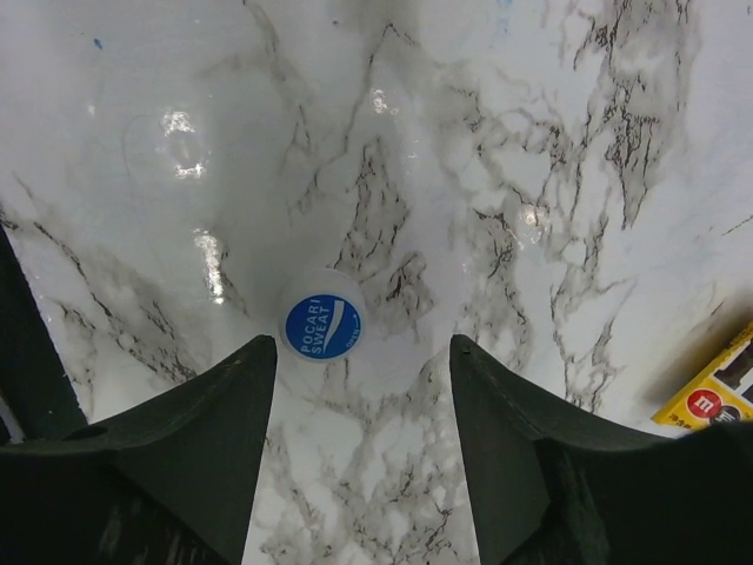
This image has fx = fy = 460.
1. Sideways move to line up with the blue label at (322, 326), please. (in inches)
Left 0.5 in.
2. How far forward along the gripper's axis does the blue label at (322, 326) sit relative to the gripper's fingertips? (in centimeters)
0.6 cm.
